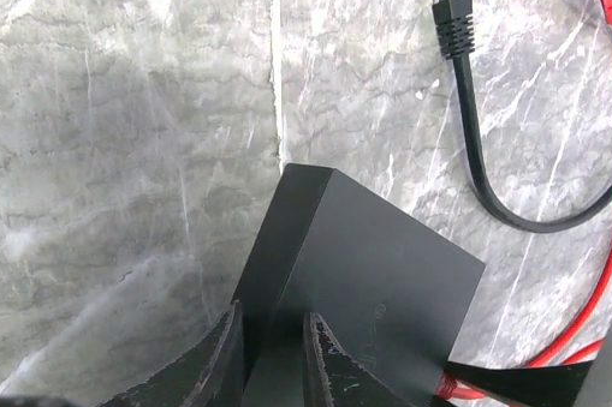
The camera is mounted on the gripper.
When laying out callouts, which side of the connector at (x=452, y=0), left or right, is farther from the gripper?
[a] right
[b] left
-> a
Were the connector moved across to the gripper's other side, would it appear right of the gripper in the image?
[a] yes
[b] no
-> b
